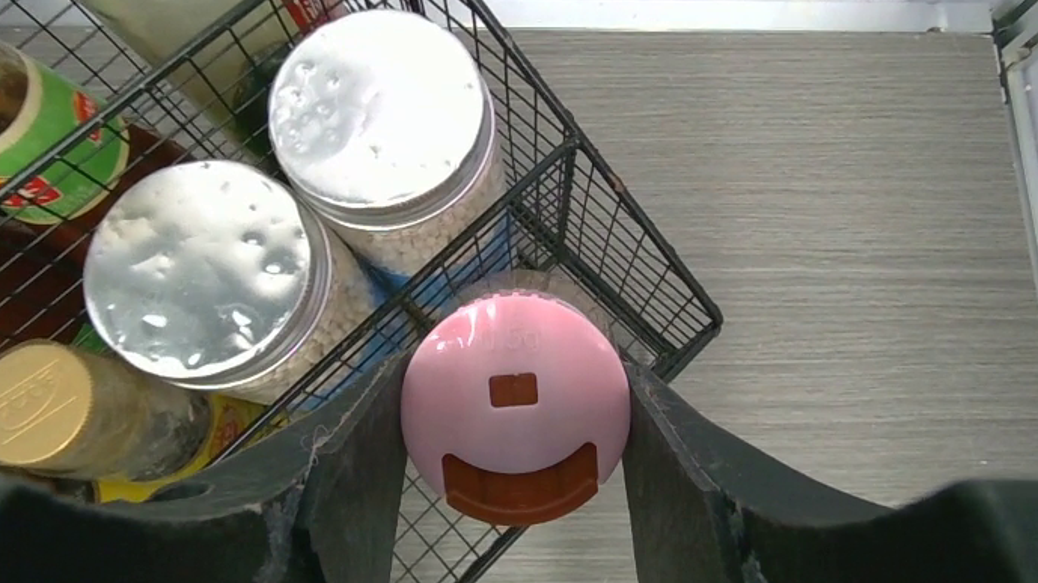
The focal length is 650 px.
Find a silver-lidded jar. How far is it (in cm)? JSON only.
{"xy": [231, 293], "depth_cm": 15.7}
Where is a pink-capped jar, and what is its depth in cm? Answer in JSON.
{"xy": [514, 387], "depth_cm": 13.2}
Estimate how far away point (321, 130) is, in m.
0.164
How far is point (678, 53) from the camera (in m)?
0.379
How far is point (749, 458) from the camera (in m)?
0.090
